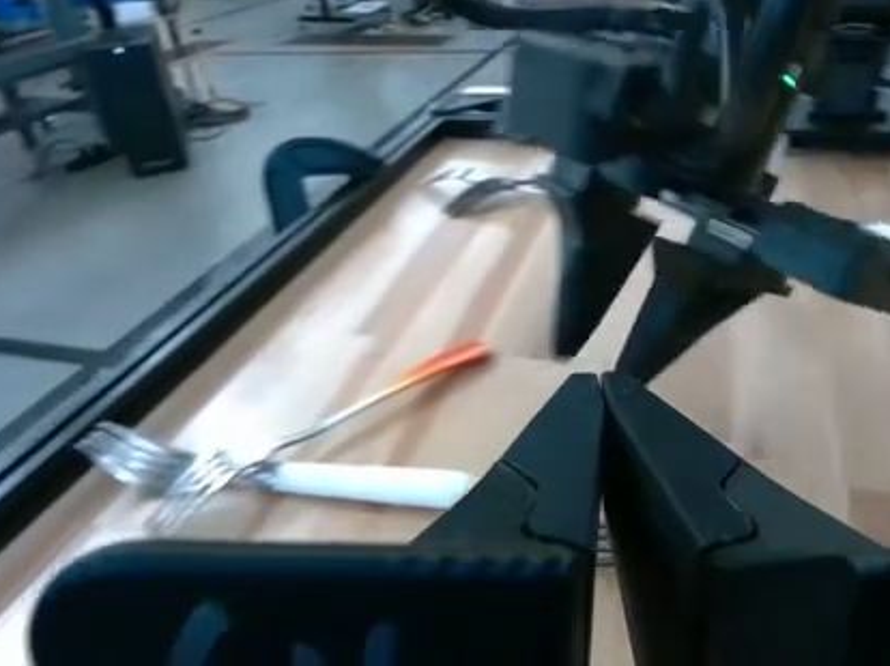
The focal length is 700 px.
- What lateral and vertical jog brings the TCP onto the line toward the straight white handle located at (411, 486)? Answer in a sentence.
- Move 6.3 centimeters to the left and 11.7 centimeters down to align with the straight white handle located at (411, 486).
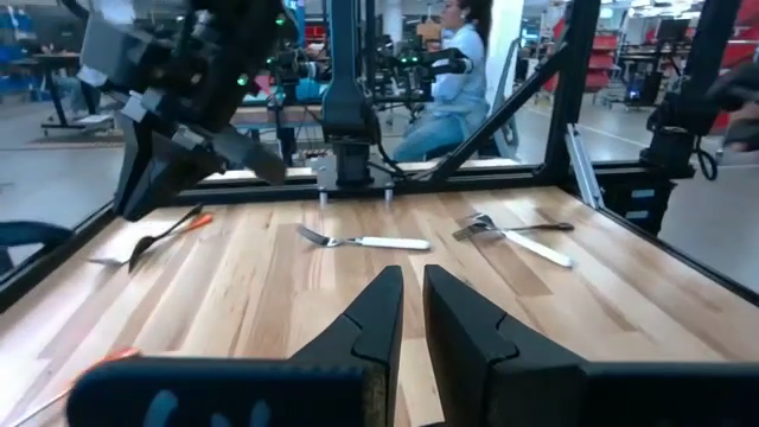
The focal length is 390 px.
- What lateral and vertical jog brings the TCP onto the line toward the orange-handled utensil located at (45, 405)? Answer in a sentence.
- Move 25.2 centimeters to the left and 16.5 centimeters down to align with the orange-handled utensil located at (45, 405).
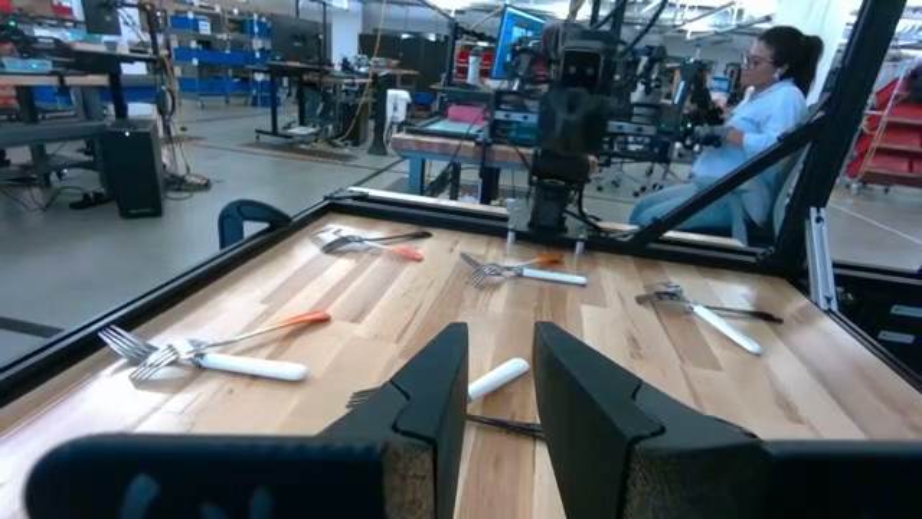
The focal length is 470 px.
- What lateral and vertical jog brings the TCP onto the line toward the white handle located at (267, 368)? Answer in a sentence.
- Move 17.0 centimeters to the left and 15.3 centimeters down to align with the white handle located at (267, 368).
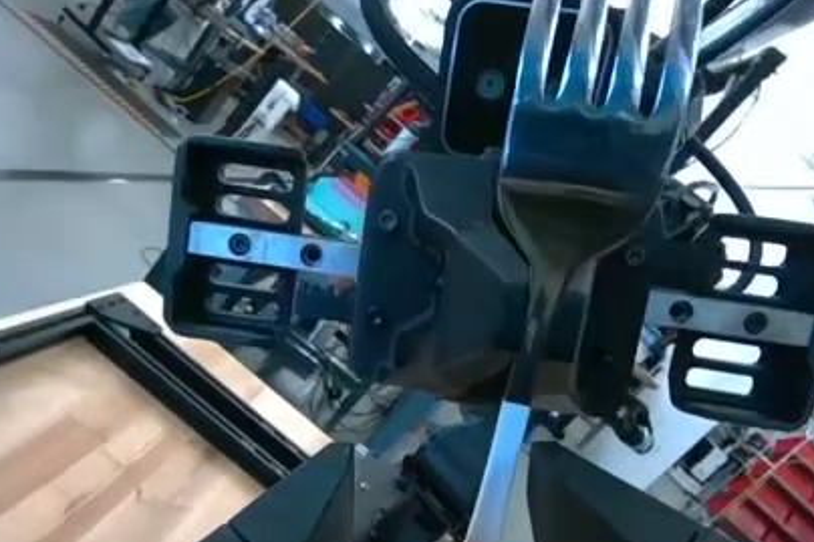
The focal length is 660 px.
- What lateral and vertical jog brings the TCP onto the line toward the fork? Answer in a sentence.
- Move 1.8 centimeters to the right and 5.2 centimeters up to align with the fork.
